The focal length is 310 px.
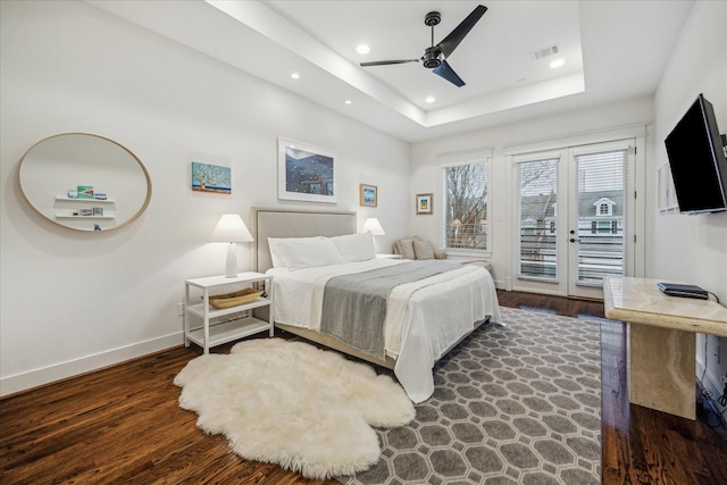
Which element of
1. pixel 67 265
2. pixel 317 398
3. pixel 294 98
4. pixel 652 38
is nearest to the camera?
pixel 317 398

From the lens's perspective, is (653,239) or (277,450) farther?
(653,239)

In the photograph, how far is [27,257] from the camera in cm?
219

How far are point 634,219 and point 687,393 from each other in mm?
3292

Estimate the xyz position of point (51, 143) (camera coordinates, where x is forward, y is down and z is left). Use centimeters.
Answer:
(225, -72, 228)

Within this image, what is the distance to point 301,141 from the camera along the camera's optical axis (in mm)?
4125

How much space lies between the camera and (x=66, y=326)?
92.7 inches

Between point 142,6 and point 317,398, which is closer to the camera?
point 317,398

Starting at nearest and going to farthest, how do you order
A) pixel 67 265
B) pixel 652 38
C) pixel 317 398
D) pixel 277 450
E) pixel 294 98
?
1. pixel 277 450
2. pixel 317 398
3. pixel 67 265
4. pixel 652 38
5. pixel 294 98

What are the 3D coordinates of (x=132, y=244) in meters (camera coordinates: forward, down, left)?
(2.66, 0.02, 1.99)

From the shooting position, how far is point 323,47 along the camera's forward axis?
339 cm

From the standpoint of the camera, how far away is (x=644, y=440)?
5.45 feet

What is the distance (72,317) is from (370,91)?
153 inches

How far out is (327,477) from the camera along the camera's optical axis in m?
1.41

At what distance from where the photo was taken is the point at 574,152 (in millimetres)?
4699

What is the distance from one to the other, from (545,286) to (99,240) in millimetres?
5747

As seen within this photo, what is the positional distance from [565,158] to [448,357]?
3928mm

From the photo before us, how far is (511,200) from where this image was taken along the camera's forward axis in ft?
17.3

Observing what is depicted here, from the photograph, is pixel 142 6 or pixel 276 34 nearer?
pixel 142 6

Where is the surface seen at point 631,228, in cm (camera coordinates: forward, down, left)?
(431, -19, -374)

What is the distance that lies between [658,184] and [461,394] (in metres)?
3.82

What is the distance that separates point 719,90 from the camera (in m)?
1.90

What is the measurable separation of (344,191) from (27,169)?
11.1 feet
